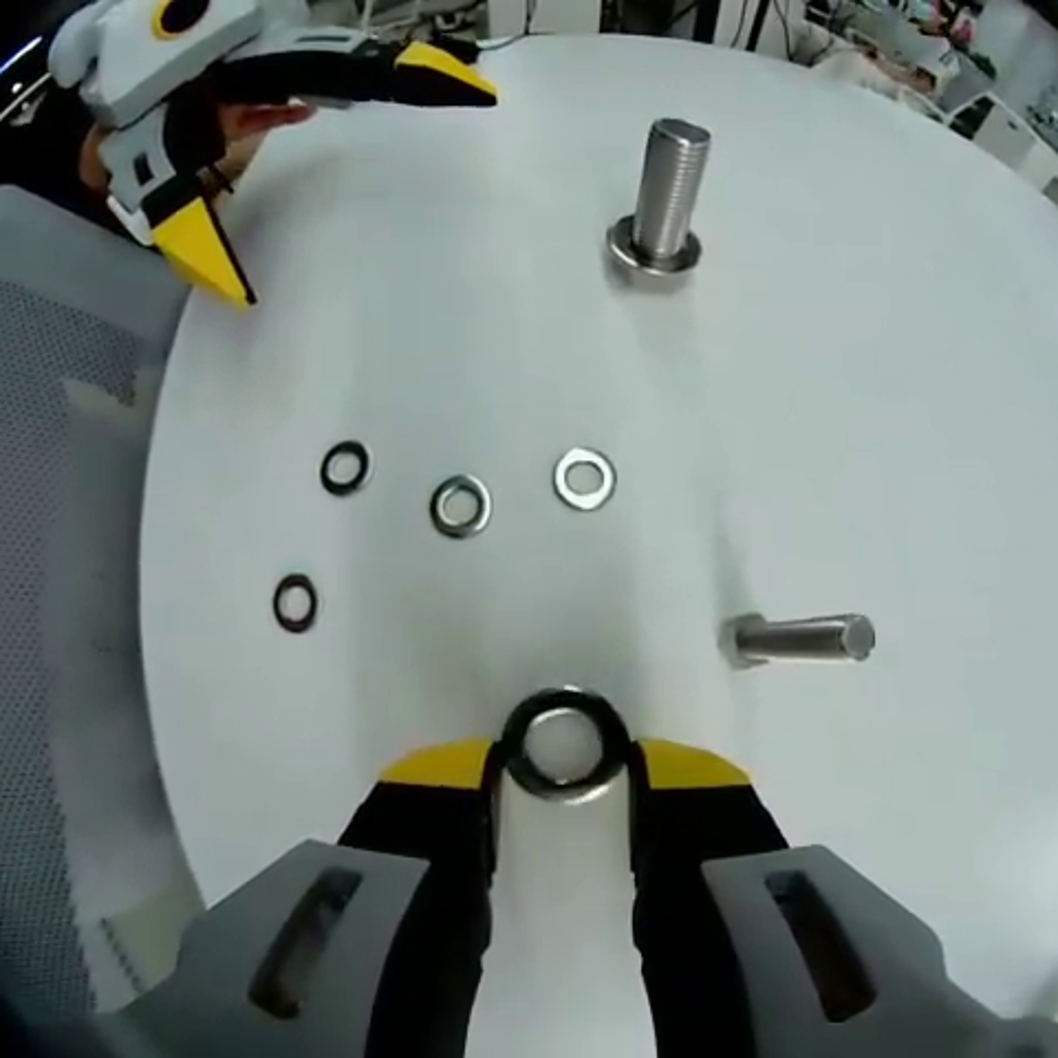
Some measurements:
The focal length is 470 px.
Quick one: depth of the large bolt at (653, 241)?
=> approx. 14 cm
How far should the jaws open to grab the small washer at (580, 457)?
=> approx. 2 cm
